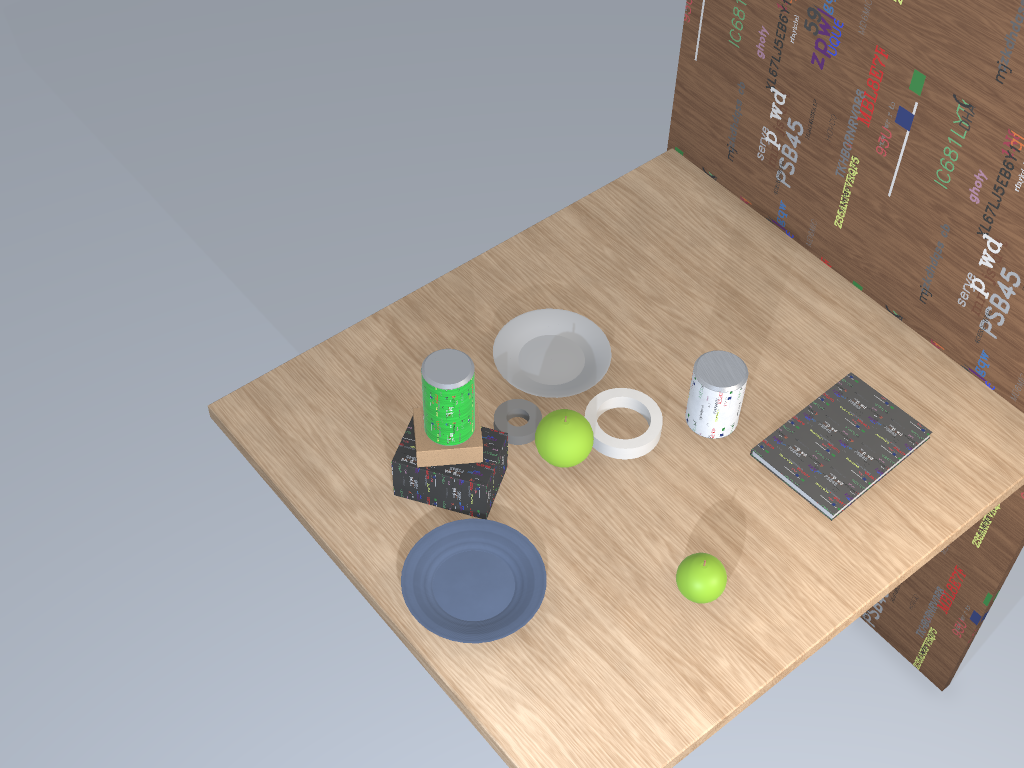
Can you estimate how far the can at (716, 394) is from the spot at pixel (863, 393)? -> 0.8 ft.
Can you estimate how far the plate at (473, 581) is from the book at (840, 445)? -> 1.8 ft.
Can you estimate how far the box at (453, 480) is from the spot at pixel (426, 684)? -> 2.6 ft.
